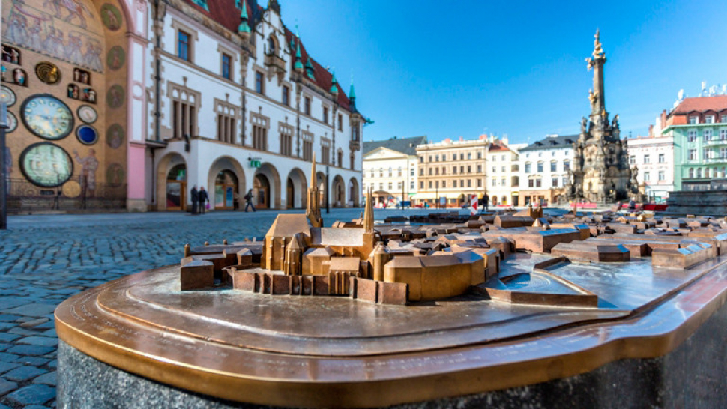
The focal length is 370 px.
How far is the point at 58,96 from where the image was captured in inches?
671

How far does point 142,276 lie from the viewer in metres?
2.25

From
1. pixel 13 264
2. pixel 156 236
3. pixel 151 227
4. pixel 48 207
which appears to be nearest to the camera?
pixel 13 264

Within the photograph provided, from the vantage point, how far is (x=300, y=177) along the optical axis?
31531 millimetres

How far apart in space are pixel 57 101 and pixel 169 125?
488cm

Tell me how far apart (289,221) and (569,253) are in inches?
82.4

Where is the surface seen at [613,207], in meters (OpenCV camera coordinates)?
(13.29, 0.14, 19.72)

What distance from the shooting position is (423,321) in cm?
129

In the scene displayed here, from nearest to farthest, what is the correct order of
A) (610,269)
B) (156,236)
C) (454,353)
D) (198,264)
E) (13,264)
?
(454,353) → (198,264) → (610,269) → (13,264) → (156,236)

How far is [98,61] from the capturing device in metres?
18.7

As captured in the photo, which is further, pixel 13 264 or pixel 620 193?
pixel 620 193

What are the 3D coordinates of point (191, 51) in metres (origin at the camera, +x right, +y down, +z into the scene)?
(-10.18, -9.07, 21.95)

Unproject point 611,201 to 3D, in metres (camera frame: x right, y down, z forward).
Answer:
(15.11, -0.16, 22.56)

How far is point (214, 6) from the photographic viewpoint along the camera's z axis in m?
25.1

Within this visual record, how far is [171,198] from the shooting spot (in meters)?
21.5

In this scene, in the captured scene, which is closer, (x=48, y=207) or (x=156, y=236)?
(x=156, y=236)

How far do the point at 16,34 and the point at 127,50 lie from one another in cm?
397

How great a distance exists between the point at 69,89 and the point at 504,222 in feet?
68.3

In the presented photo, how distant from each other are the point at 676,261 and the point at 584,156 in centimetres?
2673

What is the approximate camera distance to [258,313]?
4.71 feet

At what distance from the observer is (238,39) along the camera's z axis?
2572 centimetres

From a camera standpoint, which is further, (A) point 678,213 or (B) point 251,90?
(B) point 251,90

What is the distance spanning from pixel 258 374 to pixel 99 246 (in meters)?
7.17
